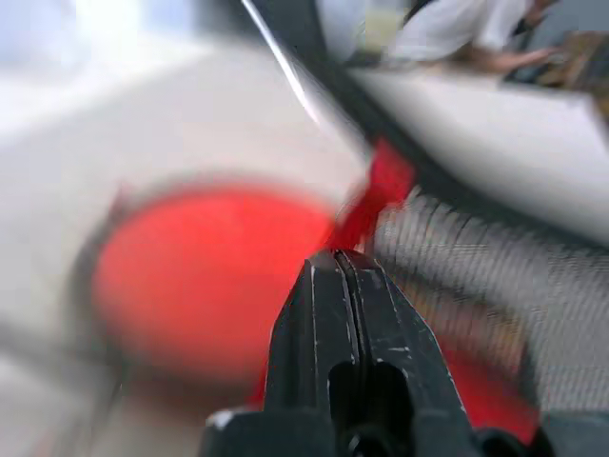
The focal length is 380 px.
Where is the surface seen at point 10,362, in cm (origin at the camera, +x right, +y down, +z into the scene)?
(-15.2, 6.8, 19.1)

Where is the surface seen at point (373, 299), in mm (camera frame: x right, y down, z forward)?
(13, 13, 71)

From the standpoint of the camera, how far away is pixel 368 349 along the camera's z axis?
0.06 metres

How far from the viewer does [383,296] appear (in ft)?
0.23

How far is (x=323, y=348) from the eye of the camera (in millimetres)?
60

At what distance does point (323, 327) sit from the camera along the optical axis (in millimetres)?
64

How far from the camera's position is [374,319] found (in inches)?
2.61

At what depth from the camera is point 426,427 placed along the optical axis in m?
0.06

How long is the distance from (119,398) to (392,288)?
160mm

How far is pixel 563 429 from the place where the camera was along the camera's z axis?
5.1 cm

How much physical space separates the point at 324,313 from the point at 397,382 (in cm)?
1.6

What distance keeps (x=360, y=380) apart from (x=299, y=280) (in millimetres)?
25

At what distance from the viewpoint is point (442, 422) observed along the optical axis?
5.6 centimetres

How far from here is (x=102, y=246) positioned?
24.6 cm

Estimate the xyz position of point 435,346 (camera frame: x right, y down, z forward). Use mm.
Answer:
(22, 20, 64)

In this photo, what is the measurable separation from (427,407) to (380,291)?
2.2 centimetres
